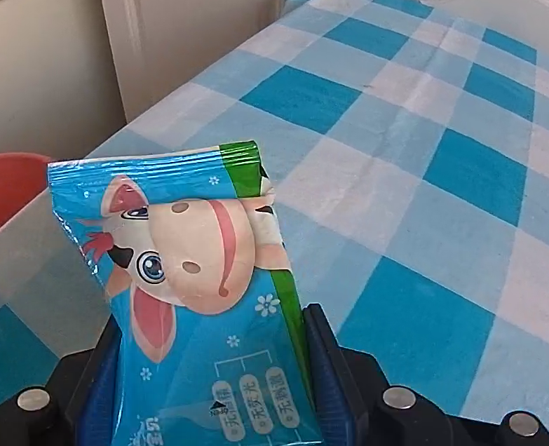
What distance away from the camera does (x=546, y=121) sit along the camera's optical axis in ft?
0.86

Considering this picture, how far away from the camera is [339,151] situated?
0.22 meters

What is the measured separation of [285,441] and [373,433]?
32 millimetres

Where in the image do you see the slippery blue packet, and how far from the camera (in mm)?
(193, 326), 104 mm

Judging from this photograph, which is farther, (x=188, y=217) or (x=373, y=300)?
(x=373, y=300)

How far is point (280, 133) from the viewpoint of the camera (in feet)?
0.75

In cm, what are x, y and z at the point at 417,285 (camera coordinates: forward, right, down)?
(17.1, 5.9, 2.6)

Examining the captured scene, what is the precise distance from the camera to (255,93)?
25.3cm

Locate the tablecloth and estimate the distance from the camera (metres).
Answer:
(536, 179), 0.221 metres

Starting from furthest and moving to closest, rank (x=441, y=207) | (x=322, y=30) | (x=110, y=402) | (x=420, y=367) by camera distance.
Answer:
(x=322, y=30)
(x=441, y=207)
(x=420, y=367)
(x=110, y=402)

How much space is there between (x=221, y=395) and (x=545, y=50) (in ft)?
1.42

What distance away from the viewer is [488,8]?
0.35 m

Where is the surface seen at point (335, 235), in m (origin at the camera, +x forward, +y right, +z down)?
(0.186, 0.026, 0.005)

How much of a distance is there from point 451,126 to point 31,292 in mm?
243

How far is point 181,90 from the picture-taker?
0.830ft

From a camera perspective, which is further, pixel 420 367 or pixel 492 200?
pixel 492 200

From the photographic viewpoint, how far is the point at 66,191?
119mm

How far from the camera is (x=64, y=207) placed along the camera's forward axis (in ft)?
0.38

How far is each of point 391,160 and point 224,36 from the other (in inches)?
16.31
